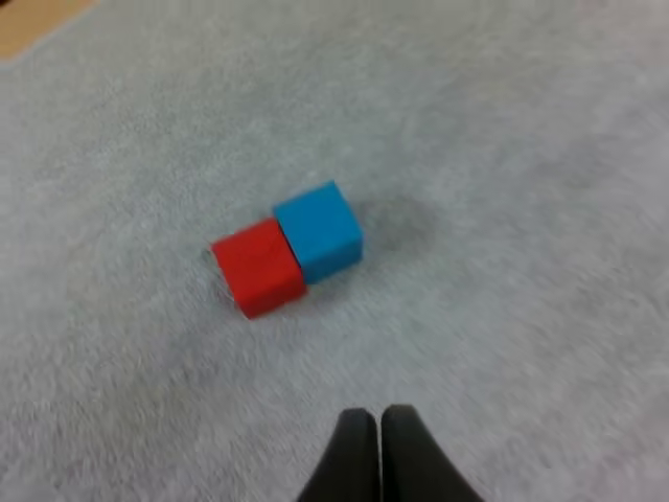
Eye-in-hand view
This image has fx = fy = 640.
The camera sees the blue cube at x=321, y=229 at a depth of 35.4 centimetres.
A grasp on the blue cube at x=321, y=229 requires a jaw opening of about 3.9 centimetres.
The real-world width of the red cube at x=256, y=260 is close to 3.9 centimetres.
Between the red cube at x=256, y=260 and the blue cube at x=321, y=229, the distance is 4.0 centimetres.
